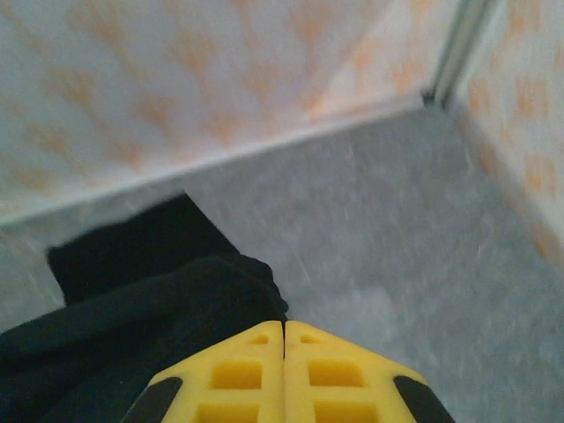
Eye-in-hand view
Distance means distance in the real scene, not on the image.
Operator: How far are point column 75, row 213 and point column 452, row 280 from each other? Answer in a sentence.
Robot: The straight-line distance between point column 75, row 213 and point column 452, row 280 is 51.8 cm.
Operator: How far are point column 219, row 50 and point column 337, row 284 from each other? Answer in a sentence.
Robot: The straight-line distance between point column 219, row 50 and point column 337, row 284 is 30.9 cm.
Operator: How far are point column 94, row 209 and point column 389, row 246 from each other? Answer in a sentence.
Robot: The straight-line distance between point column 94, row 209 and point column 389, row 246 is 41.7 cm.
Operator: Work out how far point column 219, row 50 is from the camera's viewpoint. Answer in a sentence.
Robot: From the lens, point column 219, row 50 is about 40.0 cm away.
